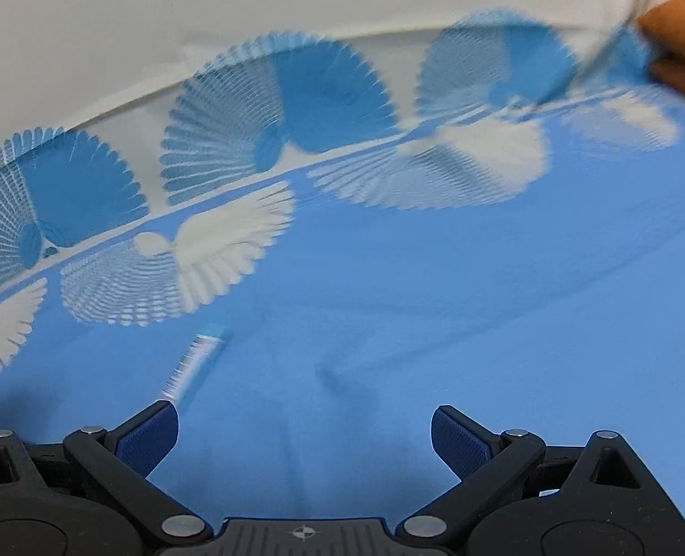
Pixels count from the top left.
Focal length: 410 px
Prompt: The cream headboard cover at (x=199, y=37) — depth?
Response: Roughly 354 mm.

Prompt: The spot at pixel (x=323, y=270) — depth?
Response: Roughly 310 mm.

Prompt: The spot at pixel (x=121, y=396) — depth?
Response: Roughly 251 mm.

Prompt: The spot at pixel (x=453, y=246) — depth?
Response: Roughly 303 mm.

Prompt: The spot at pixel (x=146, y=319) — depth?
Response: Roughly 305 mm.

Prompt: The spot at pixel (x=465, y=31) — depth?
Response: Roughly 425 mm.

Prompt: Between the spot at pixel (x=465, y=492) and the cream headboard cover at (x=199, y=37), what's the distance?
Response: Best guess: 443 mm.

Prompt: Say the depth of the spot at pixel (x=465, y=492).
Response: 66 mm.

